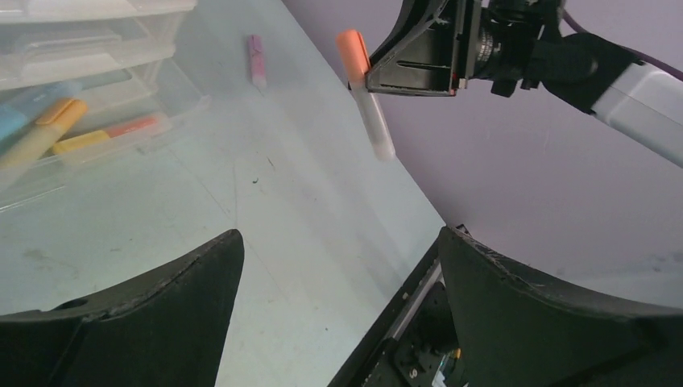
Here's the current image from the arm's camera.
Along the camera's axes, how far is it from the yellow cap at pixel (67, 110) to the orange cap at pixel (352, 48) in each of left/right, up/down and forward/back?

27.1 cm right, 3.9 cm up, 4.6 cm back

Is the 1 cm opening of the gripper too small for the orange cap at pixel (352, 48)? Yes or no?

yes

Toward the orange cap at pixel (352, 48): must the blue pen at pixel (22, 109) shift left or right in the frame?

right

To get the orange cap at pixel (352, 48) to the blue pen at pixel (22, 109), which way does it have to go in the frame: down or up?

down

